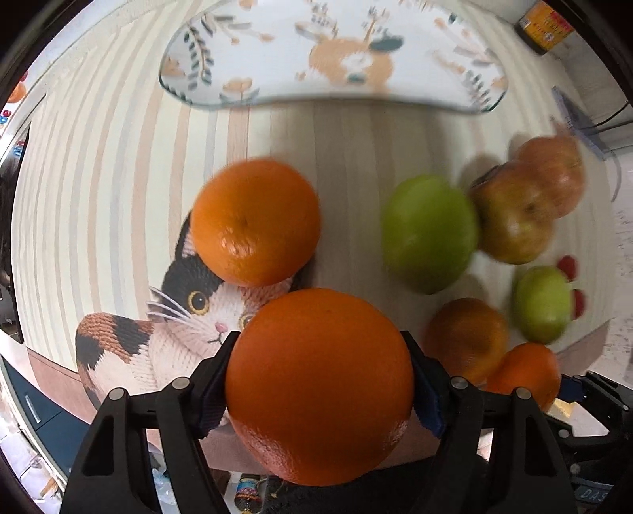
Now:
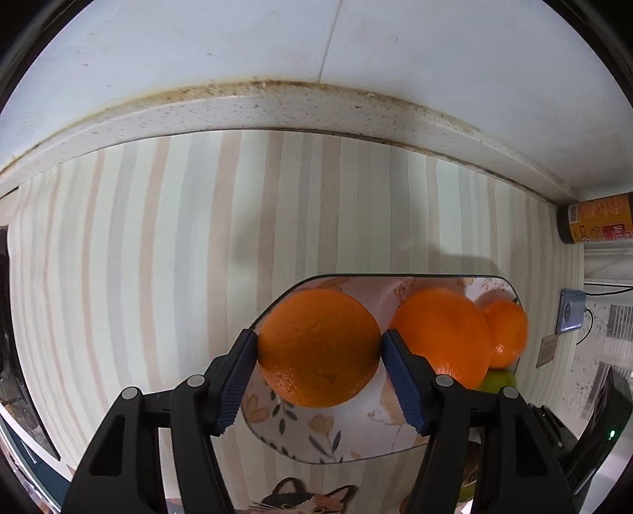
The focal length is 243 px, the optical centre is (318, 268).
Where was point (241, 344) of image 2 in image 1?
on the gripper
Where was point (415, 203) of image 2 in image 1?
out of view
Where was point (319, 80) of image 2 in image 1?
out of view
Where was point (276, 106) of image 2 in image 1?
out of view
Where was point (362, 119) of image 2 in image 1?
out of view
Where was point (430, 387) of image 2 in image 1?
on the gripper
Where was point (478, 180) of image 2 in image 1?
out of view
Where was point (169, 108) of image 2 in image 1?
out of view
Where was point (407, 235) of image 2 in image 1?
out of view
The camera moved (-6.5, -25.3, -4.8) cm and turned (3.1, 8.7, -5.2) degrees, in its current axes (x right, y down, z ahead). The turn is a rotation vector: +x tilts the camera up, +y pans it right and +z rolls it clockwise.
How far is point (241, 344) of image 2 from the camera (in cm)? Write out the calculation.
Same point in image 1: it moves with the camera, so can't triangulate
Depth by eye ~ 9.9 cm
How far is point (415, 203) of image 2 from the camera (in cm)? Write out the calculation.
Same point in image 1: out of view, so can't triangulate
Depth by eye ~ 18.9 cm
